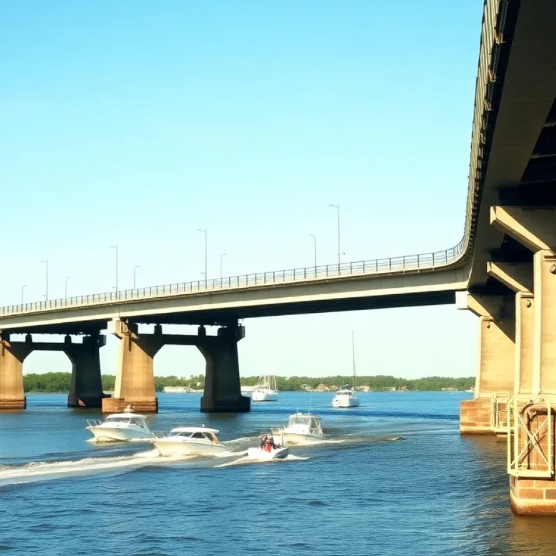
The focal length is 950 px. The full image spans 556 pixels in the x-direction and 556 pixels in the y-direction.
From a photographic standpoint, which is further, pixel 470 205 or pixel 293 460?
pixel 293 460

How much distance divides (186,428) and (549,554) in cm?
3491

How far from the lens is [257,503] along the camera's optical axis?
38.7 metres

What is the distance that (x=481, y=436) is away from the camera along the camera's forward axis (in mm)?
75650

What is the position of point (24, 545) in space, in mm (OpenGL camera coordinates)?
(-7960, -8399, -30039)

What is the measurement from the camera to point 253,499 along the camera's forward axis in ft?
130

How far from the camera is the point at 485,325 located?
78.1 metres

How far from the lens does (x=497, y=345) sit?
77.9 metres

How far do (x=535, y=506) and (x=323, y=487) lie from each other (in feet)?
43.4

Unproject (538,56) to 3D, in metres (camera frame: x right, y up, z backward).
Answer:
(5.68, 4.84, -20.79)

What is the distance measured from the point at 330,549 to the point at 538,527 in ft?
23.5

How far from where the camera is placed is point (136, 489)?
43.1 metres

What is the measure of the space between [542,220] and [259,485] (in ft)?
59.2

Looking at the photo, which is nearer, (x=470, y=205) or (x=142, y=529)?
(x=142, y=529)

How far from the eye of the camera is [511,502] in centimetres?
3511

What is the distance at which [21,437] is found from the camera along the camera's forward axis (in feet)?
256

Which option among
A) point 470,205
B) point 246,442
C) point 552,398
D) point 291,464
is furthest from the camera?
point 246,442

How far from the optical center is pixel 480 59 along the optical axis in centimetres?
2521

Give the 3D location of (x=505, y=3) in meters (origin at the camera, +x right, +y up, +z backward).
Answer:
(4.39, 5.30, -18.39)

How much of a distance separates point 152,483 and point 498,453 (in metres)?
23.7

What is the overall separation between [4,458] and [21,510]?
22.3m

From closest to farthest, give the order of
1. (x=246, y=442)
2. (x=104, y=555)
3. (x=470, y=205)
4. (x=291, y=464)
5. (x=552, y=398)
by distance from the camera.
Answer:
(x=104, y=555)
(x=552, y=398)
(x=470, y=205)
(x=291, y=464)
(x=246, y=442)

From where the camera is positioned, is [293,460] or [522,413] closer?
[522,413]
